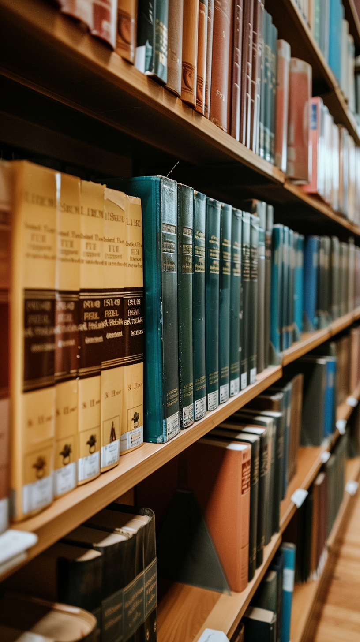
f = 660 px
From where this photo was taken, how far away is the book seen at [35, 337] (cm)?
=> Roughly 53.7 centimeters
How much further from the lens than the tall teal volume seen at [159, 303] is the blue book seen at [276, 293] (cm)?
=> Roughly 40.0 centimeters
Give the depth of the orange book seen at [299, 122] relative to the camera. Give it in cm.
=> Roughly 112.4 centimeters
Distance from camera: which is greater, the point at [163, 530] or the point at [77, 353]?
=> The point at [163, 530]
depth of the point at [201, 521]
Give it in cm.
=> Roughly 92.3 centimeters
